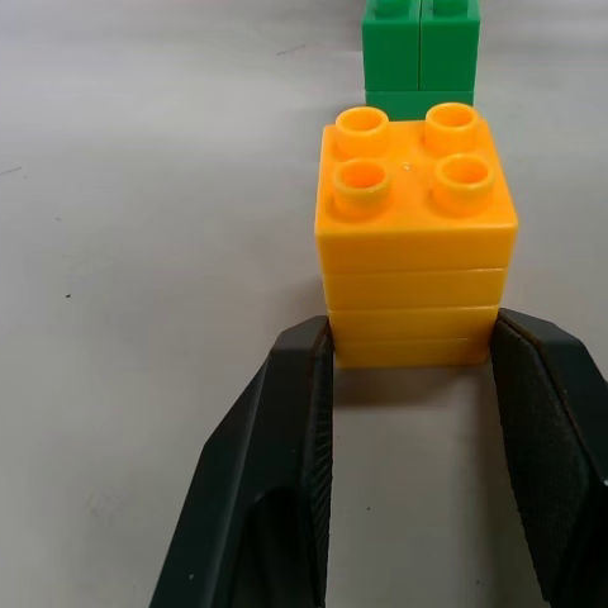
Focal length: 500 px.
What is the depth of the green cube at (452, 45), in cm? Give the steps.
Real size: about 1.6 cm
Edges: (421, 44), (478, 46)
Size in the image = sqrt((478 - 421)^2 + (46 - 44)^2) = 57 px
Depth = focal length * real size / size in the image = 500 * 1.6 / 57 = 14.0 cm
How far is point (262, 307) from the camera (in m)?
0.111
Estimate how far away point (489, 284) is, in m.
0.087
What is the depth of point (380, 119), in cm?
9.3
